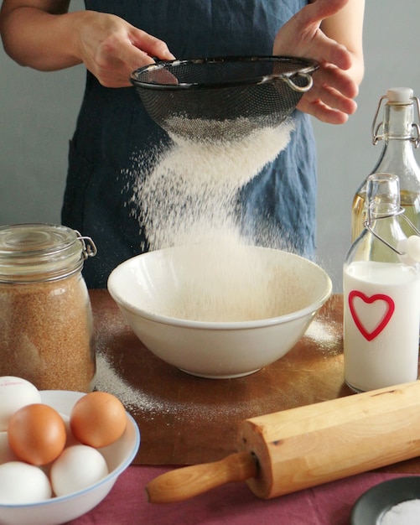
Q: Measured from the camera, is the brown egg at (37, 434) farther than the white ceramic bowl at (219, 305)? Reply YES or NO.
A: NO
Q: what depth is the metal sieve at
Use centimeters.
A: Roughly 109.8 cm.
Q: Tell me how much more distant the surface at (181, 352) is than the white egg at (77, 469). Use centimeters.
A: Roughly 18.8 cm farther from the camera.
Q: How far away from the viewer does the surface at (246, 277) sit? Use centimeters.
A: Approximately 117.1 cm.
